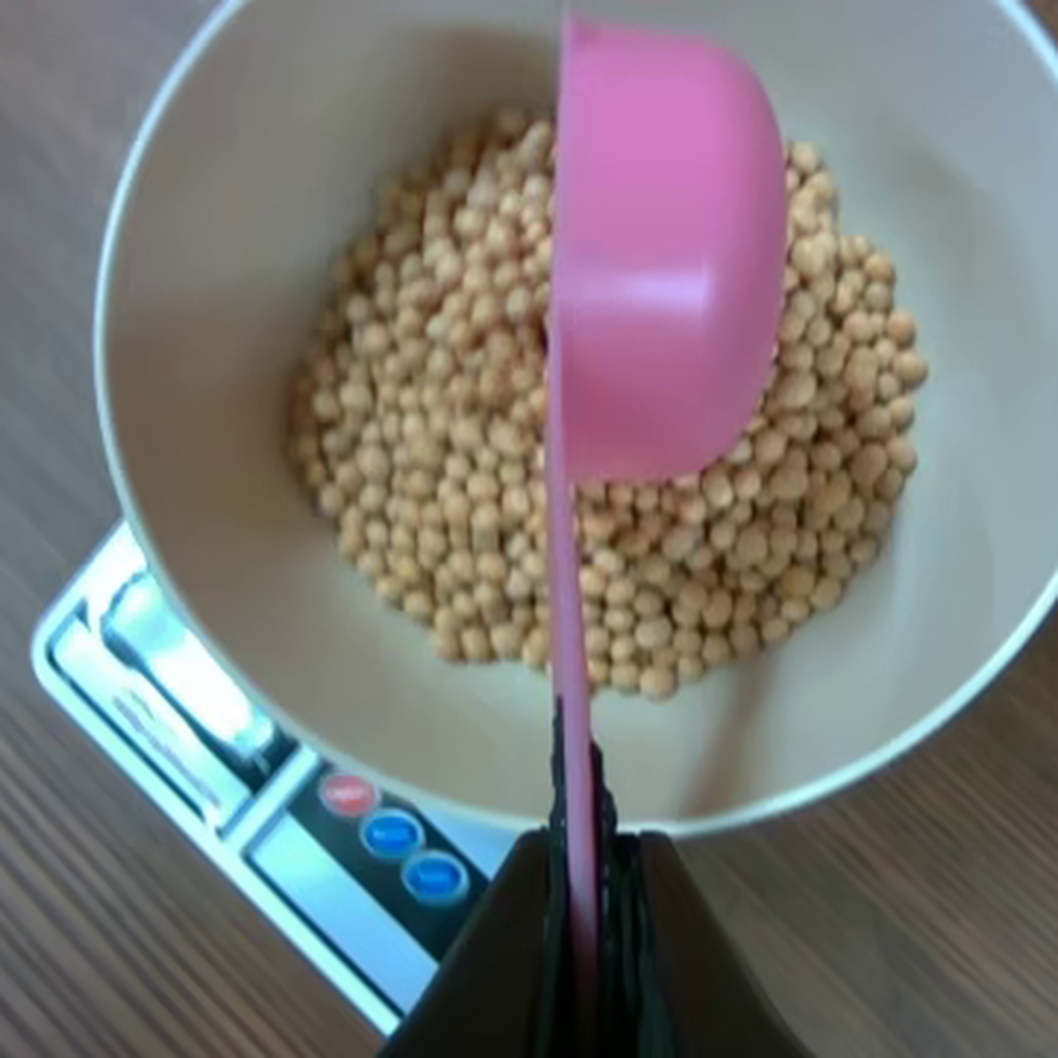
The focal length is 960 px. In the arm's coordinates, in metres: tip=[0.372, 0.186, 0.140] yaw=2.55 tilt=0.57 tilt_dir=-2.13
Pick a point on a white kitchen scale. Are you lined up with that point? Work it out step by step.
White kitchen scale: at (362, 868)
Spot straight below the gripper: (609, 785)
Error right in the image ≈ -0.060 m
Error up in the image ≈ -0.029 m
Image right, in the arm's axes = (cos(yaw), sin(yaw)) = (cos(2.55), sin(2.55)) = (-0.830, 0.558)
Image up, in the arm's axes = (-sin(yaw), cos(yaw)) = (-0.558, -0.830)
Move = error right × image right + error up × image up = -0.060 × (-0.830, 0.558) + (-0.029) × (-0.558, -0.830) = (0.066, -0.009) m
Goal = tip + move = (0.372, 0.186) + (0.066, -0.009) = (0.438, 0.177) m
Distance to move = √(0.066² + (-0.009)²) = 0.067 m
Lined up (within 0.02 m)? 0.067 ≥ 0.02, so no
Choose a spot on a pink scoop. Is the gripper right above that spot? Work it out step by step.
Pink scoop: at (671, 148)
Spot straight below the gripper: (609, 785)
Error right in the image ≈ 0.008 m
Error up in the image ≈ 0.076 m
Image right, in the arm's axes = (cos(yaw), sin(yaw)) = (cos(2.55), sin(2.55)) = (-0.830, 0.558)
Image up, in the arm's axes = (-sin(yaw), cos(yaw)) = (-0.558, -0.830)
Move = error right × image right + error up × image up = 0.008 × (-0.830, 0.558) + 0.076 × (-0.558, -0.830) = (-0.049, -0.059) m
Goal = tip + move = (0.372, 0.186) + (-0.049, -0.059) = (0.323, 0.127) m
Distance to move = √((-0.049)² + (-0.059)²) = 0.077 m
Lined up (within 0.02 m)? 0.077 ≥ 0.02, so no
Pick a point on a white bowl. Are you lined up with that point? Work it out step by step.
White bowl: at (318, 89)
Spot straight below the gripper: (609, 785)
Error right in the image ≈ -0.056 m
Error up in the image ≈ 0.130 m
Image right, in the arm's axes = (cos(yaw), sin(yaw)) = (cos(2.55), sin(2.55)) = (-0.830, 0.558)
Image up, in the arm's axes = (-sin(yaw), cos(yaw)) = (-0.558, -0.830)
Move = error right × image right + error up × image up = -0.056 × (-0.830, 0.558) + 0.130 × (-0.558, -0.830) = (-0.026, -0.139) m
Goal = tip + move = (0.372, 0.186) + (-0.026, -0.139) = (0.346, 0.047) m
Distance to move = √((-0.026)² + (-0.139)²) = 0.141 m
Lined up (within 0.02 m)? 0.141 ≥ 0.02, so no
